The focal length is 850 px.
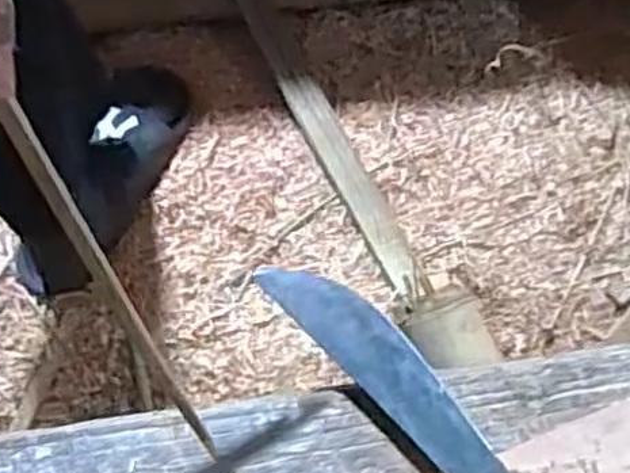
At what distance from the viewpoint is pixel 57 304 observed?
945 mm

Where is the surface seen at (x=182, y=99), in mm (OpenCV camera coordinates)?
(-145, -147, 975)

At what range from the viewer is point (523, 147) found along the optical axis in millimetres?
997

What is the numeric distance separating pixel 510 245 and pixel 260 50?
1.176 ft

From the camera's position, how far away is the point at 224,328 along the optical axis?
939mm

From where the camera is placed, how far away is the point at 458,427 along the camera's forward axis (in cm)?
50.1

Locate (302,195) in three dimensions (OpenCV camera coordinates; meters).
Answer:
(-0.012, -0.043, 0.961)

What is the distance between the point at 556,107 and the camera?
3.312ft

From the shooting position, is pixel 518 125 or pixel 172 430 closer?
pixel 172 430

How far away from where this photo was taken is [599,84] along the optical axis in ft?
3.41

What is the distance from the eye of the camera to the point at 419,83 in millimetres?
1011

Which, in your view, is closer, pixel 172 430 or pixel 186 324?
pixel 172 430

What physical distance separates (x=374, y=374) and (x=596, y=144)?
2.008ft

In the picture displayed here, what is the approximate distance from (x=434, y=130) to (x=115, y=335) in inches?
16.89

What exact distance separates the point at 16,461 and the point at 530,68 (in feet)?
2.46

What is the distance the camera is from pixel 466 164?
989 millimetres

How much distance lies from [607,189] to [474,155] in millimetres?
165

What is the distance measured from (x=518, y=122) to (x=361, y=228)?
22.6 cm

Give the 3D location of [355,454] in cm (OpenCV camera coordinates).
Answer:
(2.5, 13.5, 51.4)

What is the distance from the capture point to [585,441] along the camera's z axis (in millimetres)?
502
